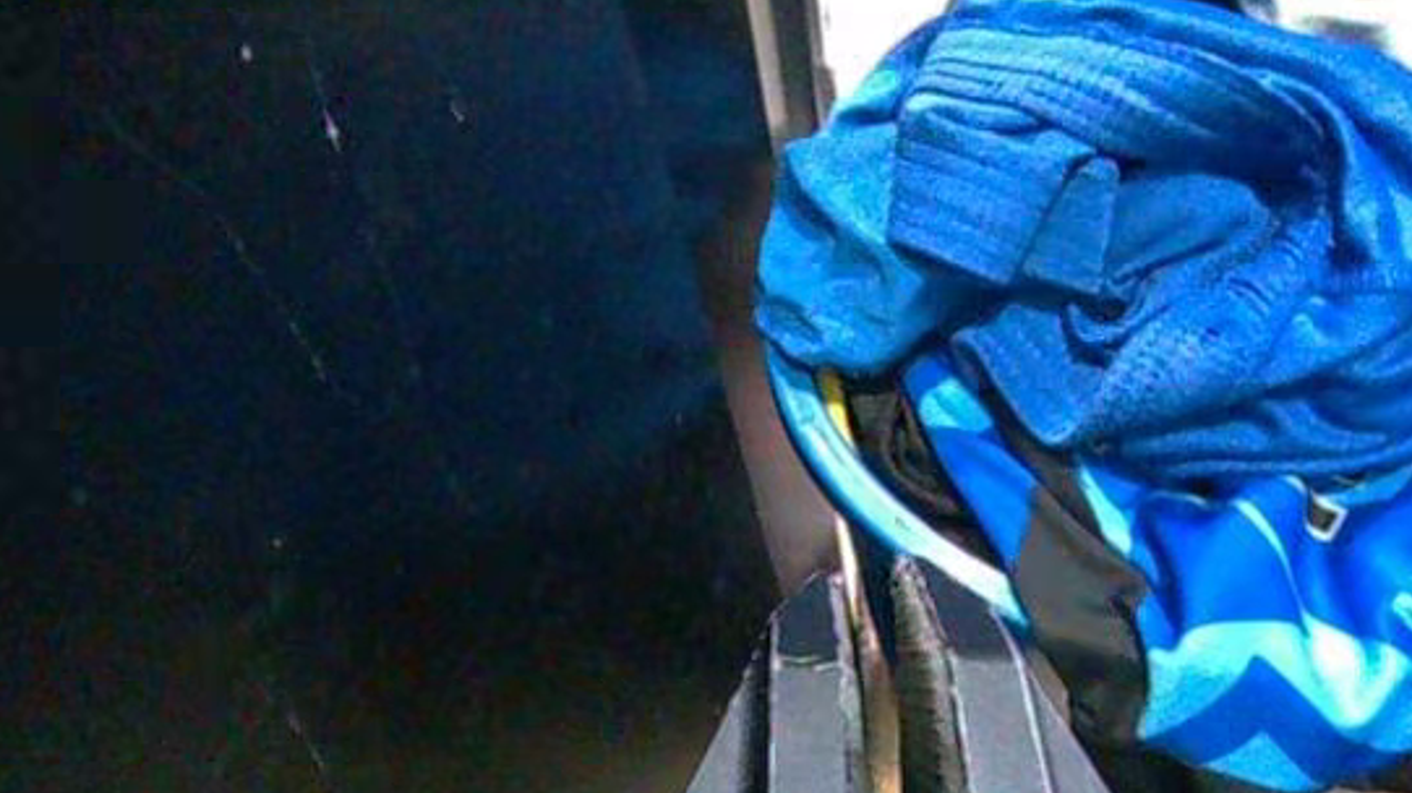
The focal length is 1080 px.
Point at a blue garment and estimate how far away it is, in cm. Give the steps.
Pixel: (1225, 243)
Opposite edges: (1114, 456), (1231, 17)
Size in pixels = sqrt((1231 - 1114)**2 + (456 - 17)**2) = 454 px
Real size ~ 13.5 cm
Depth = focal length * real size / size in pixels = 1080 * 13.5 / 454 = 32.1 cm
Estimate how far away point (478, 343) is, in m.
0.218
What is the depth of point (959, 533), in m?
0.349
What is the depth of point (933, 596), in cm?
9.5
